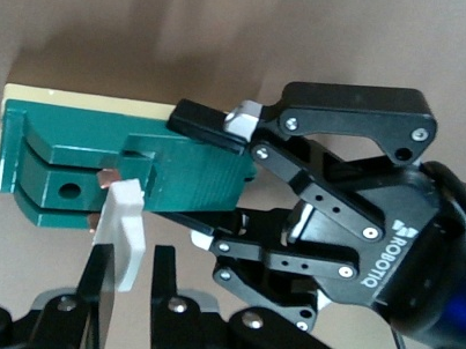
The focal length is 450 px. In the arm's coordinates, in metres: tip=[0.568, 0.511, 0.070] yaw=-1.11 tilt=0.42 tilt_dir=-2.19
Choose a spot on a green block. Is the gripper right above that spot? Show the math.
Green block: at (142, 168)
Going straight down, the gripper lands at: (115, 170)
Offset right in the picture ≈ 0.008 m
Offset up in the picture ≈ 0.025 m
Picture right, in the arm's axes = (cos(yaw), sin(yaw)) = (cos(-1.11), sin(-1.11)) = (0.445, -0.896)
Picture up, in the arm's axes = (-sin(yaw), cos(yaw)) = (0.896, 0.445)
Move = offset right × picture right + offset up × picture up = 0.008 × (0.445, -0.896) + 0.025 × (0.896, 0.445) = (0.026, 0.004) m
New position = tip + move = (0.568, 0.511) + (0.026, 0.004) = (0.594, 0.515) m
Distance to move = √(0.026² + 0.004²) = 0.026 m
Lined up (within 0.02 m)? 0.026 ≥ 0.02, so no
